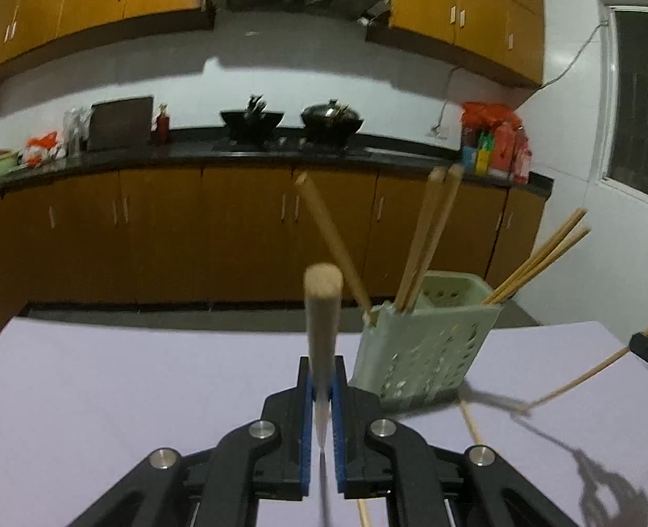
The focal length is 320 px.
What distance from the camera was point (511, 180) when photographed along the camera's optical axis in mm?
1620

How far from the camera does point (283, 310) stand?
161.3 cm

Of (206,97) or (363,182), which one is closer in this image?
(363,182)

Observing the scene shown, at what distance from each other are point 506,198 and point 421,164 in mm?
575

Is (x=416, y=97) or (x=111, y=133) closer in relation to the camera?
(x=111, y=133)

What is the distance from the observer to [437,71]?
5.778 ft

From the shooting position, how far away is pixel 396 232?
5.090 feet

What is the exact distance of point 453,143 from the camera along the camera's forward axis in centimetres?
199.9

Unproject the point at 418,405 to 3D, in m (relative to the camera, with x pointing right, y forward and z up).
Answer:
(0.111, 0.336, -0.164)

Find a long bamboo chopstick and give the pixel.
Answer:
[323, 323]

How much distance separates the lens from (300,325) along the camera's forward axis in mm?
1524

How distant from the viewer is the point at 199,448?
0.842 feet

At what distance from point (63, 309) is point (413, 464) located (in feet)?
6.445

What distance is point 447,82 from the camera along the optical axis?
5.913 feet

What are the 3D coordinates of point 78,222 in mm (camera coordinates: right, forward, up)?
(-1148, 1173, 218)

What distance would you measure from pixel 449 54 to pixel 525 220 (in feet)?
3.698

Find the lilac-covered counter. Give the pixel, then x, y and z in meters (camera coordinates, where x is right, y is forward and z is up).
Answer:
(114, 392), at (-0.246, 0.294, -0.146)

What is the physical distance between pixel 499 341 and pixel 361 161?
107.1 cm

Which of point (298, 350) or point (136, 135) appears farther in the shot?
point (136, 135)
